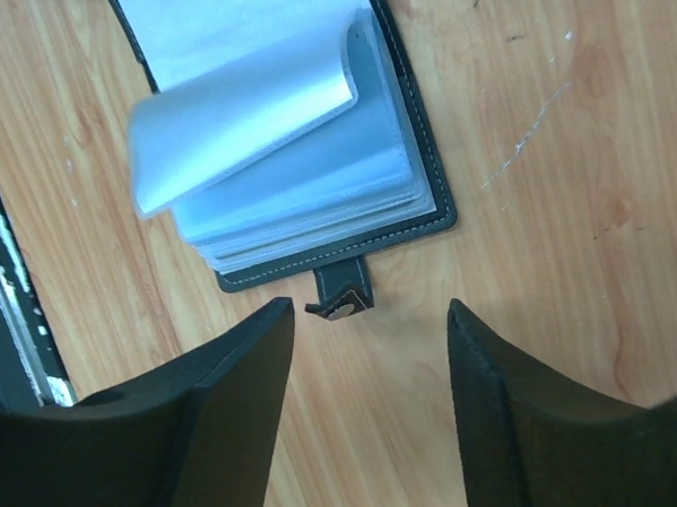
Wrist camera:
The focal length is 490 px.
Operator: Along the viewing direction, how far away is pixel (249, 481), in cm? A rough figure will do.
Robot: ~11 centimetres
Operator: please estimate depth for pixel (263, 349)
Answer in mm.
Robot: ~117 millimetres
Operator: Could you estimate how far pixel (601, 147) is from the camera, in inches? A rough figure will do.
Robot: ~6 inches
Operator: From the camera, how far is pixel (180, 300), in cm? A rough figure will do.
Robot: ~23 centimetres
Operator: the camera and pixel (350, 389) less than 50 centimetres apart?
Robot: yes
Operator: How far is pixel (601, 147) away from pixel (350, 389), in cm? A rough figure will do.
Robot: ~14 centimetres
